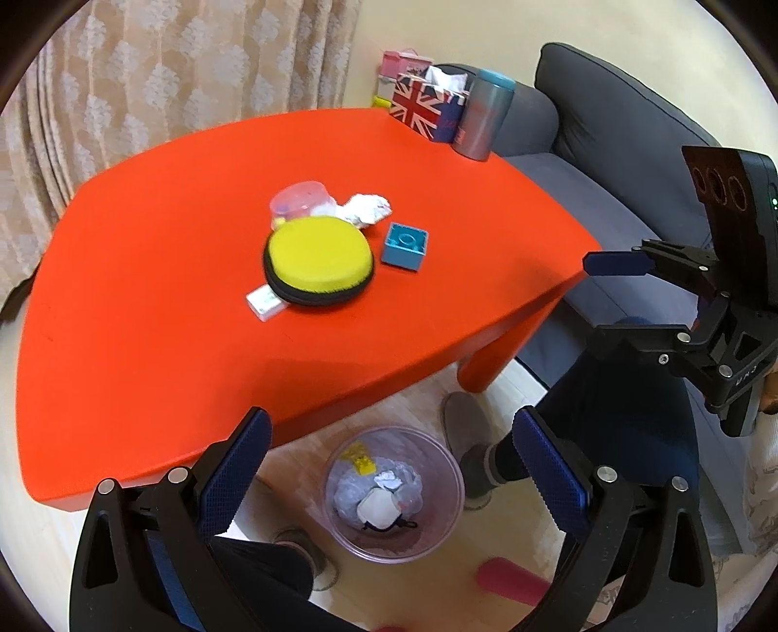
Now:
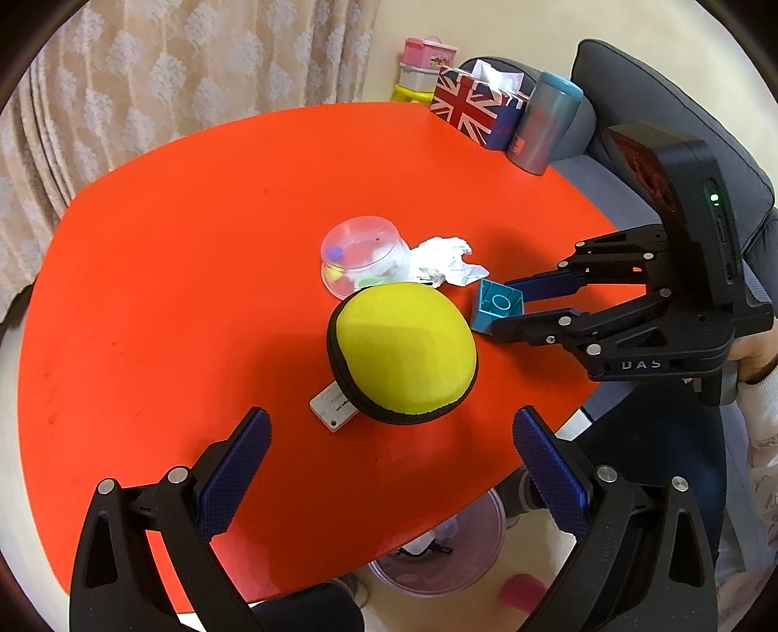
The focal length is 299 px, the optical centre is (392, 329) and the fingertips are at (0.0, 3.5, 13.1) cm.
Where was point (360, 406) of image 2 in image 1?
[278, 290]
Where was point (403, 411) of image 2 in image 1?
[307, 289]
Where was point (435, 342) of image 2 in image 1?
[337, 248]
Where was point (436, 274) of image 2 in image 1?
[355, 219]
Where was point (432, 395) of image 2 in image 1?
[330, 279]
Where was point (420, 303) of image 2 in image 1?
[329, 225]
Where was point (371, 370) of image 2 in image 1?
[288, 265]
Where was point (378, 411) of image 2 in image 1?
[290, 290]
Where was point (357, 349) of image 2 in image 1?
[280, 254]
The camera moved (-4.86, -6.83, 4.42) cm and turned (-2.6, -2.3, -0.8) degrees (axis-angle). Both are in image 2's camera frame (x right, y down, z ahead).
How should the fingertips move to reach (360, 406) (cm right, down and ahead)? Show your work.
Match in image 1: (278, 290)
Lens distortion: small
Without the rotation = (278, 290) rotated by (2.6, 2.3, 0.8) degrees = (291, 275)
Shift in y = 275 - 406 = -131 px
Pixels from centre = 275 - 329 = -54 px
Depth = (focal length × move down - pixels from centre × move ahead) / shift = (299 × (-6.83) - (-54) × 4.42) / (-131) = (-2042.17 - (-238.68)) / (-131) = -1803.49 / (-131) = 13.8 cm
Right of the camera = (x - centre x) × depth / focal length = (360 - 392) × 13.8 / 299 = -1.5 cm
Down from the camera = (y - centre y) × depth / focal length = (406 - 329) × 13.8 / 299 = 3.6 cm
From the fingertips = (right, down, depth) - fingertips = (-1.5, 3.6, 13.8) - (0.0, 3.5, 13.1) = (-1.5, 0.1, 0.7) cm
Between the fingers? maybe
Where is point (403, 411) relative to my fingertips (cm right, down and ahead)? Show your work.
Match in image 1: (307, 289)
Lens distortion: small
Without the rotation = (307, 289) rotated by (2.6, 2.3, 0.8) degrees = (320, 274)
Shift in y = 274 - 411 = -137 px
Pixels from centre = 274 - 329 = -55 px
Depth = (focal length × move down - pixels from centre × move ahead) / shift = (299 × (-6.83) - (-55) × 4.42) / (-137) = (-2042.17 - (-243.1)) / (-137) = -1799.07 / (-137) = 13.1 cm
Right of the camera = (x - centre x) × depth / focal length = (403 - 392) × 13.1 / 299 = 0.5 cm
Down from the camera = (y - centre y) × depth / focal length = (411 - 329) × 13.1 / 299 = 3.6 cm
From the fingertips = (right, down, depth) - fingertips = (0.5, 3.6, 13.1) - (0.0, 3.5, 13.1) = (0.5, 0.1, 0.0) cm
Between the fingers? yes
